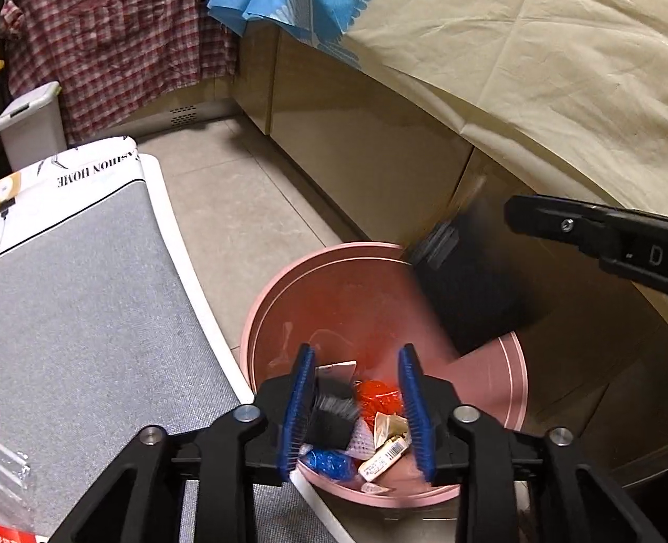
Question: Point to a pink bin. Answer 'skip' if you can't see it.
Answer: (494,392)

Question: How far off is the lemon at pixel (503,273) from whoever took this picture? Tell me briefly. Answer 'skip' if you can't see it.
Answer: skip

